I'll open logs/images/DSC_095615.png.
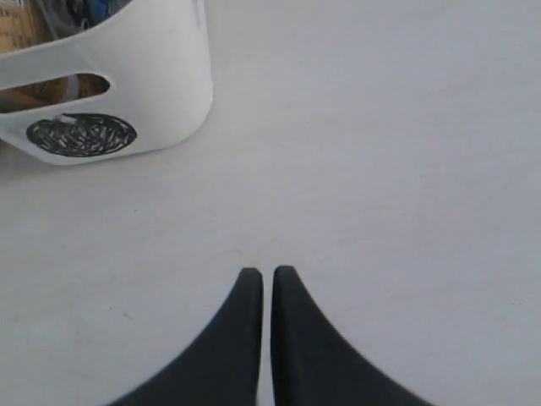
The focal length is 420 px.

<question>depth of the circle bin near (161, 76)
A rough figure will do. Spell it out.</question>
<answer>twenty-five centimetres</answer>
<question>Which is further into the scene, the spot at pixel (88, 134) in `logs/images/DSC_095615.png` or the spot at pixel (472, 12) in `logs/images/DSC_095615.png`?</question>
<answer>the spot at pixel (472, 12) in `logs/images/DSC_095615.png`</answer>
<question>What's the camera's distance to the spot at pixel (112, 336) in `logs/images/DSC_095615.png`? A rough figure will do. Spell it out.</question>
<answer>twenty-nine centimetres</answer>
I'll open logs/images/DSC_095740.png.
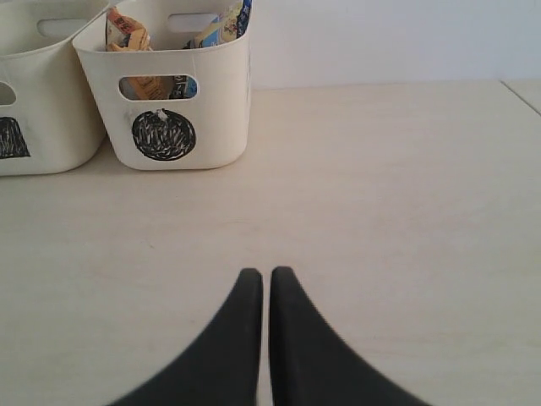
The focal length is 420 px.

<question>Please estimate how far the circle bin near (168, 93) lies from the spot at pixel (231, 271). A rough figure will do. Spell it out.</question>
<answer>twenty-one centimetres</answer>
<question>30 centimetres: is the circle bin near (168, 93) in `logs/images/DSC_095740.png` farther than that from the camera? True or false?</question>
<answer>true</answer>
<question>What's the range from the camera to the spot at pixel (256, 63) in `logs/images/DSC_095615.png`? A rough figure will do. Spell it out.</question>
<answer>thirty-five centimetres</answer>
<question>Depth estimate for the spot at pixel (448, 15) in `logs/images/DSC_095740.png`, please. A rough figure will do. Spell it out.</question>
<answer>sixty centimetres</answer>
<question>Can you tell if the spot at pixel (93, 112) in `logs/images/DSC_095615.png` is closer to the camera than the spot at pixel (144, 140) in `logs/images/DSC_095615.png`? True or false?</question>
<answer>true</answer>
